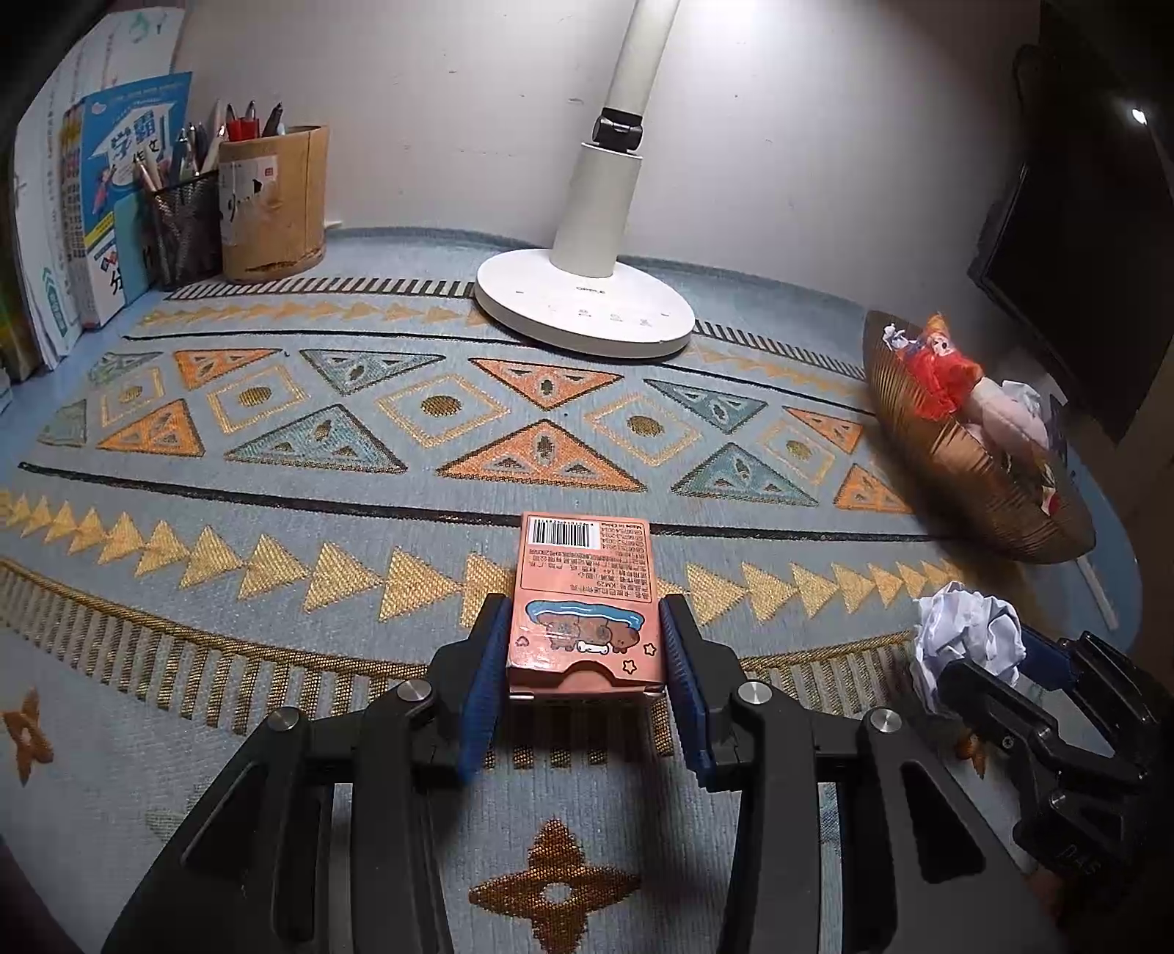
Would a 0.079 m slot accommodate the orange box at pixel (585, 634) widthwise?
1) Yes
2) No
1
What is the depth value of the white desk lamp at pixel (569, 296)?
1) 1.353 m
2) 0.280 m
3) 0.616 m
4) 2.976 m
2
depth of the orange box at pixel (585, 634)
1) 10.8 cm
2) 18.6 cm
1
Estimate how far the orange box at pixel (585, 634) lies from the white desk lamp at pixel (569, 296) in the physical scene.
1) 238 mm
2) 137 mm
1
